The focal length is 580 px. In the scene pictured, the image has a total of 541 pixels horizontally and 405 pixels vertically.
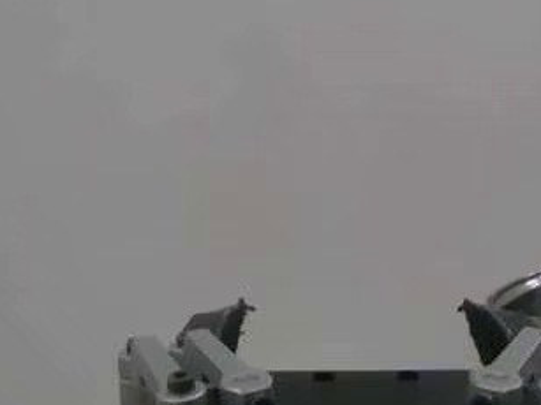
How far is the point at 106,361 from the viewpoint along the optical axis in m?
0.651

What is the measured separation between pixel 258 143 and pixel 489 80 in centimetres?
26.9

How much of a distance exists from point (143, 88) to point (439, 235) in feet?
1.187

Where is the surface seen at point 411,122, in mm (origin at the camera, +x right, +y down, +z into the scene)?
(158, -89, 632)

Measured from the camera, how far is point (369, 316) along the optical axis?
64.2cm

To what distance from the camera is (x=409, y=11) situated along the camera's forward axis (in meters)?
0.626

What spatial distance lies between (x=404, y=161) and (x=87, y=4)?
15.06 inches

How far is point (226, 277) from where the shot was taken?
64.4 centimetres

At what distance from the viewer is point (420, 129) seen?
632 millimetres

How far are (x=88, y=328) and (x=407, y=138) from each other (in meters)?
0.404

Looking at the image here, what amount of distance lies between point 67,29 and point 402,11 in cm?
36.3

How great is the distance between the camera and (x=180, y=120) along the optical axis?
0.636 m

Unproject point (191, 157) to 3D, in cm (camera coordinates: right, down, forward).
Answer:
(-8.4, -4.9, 63.8)

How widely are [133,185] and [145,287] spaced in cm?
11.1

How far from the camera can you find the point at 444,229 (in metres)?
0.636

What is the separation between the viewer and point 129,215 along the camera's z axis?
2.110 ft

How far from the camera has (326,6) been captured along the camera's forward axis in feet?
2.057

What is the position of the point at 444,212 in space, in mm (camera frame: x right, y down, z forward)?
(196, 11, 636)
